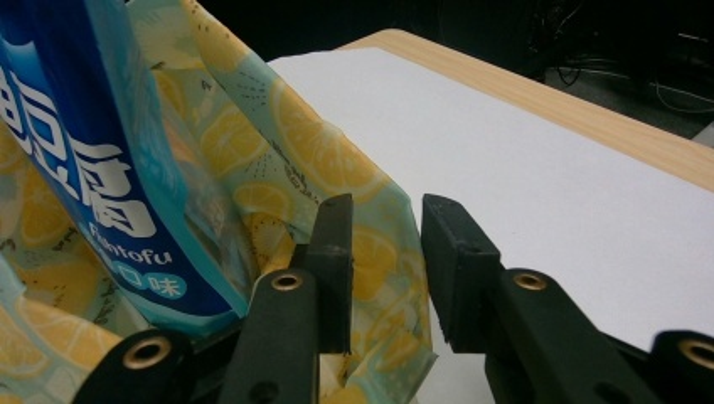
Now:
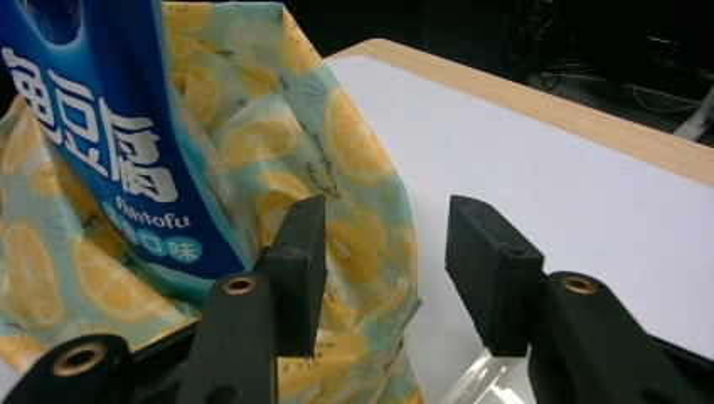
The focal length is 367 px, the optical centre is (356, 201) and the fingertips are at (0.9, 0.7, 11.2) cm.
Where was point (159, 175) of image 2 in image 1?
[131, 209]
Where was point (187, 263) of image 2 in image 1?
[171, 299]
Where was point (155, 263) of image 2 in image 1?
[139, 295]
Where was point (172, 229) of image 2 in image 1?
[151, 265]
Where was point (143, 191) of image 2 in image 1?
[115, 224]
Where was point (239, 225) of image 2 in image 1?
[231, 252]
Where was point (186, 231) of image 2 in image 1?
[167, 267]
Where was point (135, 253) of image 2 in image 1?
[117, 281]
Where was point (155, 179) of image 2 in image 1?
[128, 213]
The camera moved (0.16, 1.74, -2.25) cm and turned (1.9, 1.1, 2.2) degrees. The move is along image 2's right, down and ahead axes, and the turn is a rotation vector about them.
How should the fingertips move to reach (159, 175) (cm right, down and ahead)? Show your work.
Same point in image 1: (131, 209)
Lens distortion: small
With the camera's turn undone = (131, 209) rotated by (-1.9, -1.1, -2.2) degrees = (122, 230)
Shift in y = 230 − 175 = 55 px
Pixels from centre = 230 − 201 = 29 px
Depth = (focal length × move down − pixels from centre × move ahead) / shift = (367 × 1.74 − 29 × (-2.25)) / 55 = (638.58 − (-65.25)) / 55 = 703.83 / 55 = 12.8 cm
Right of the camera = (x − centre x) × depth / focal length = (159 − 356) × 12.8 / 367 = -6.9 cm
Down from the camera = (y − centre y) × depth / focal length = (175 − 201) × 12.8 / 367 = -0.9 cm
Offset = (right, down, depth) − fingertips = (-6.9, -0.9, 12.8) − (0.9, 0.7, 11.2) = (-7.8, -1.6, 1.6) cm
If I closed now, would that point be between the fingertips? no
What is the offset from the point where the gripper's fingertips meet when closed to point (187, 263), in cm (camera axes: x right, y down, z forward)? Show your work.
Same point in image 1: (171, 299)
Lens distortion: small
With the camera's turn undone = (171, 299) rotated by (-1.9, -1.1, -2.2) degrees = (164, 321)
Shift in y = 321 − 263 = 58 px
Pixels from centre = 321 − 201 = 120 px
Depth = (focal length × move down − pixels from centre × move ahead) / shift = (367 × 1.74 − 120 × (-2.25)) / 58 = (638.58 − (-270)) / 58 = 908.58 / 58 = 15.7 cm
Right of the camera = (x − centre x) × depth / focal length = (187 − 356) × 15.7 / 367 = -7.2 cm
Down from the camera = (y − centre y) × depth / focal length = (263 − 201) × 15.7 / 367 = 2.7 cm
Offset = (right, down, depth) − fingertips = (-7.2, 2.7, 15.7) − (0.9, 0.7, 11.2) = (-8.1, 2.0, 4.5) cm
If I closed now, would that point be between the fingertips? no
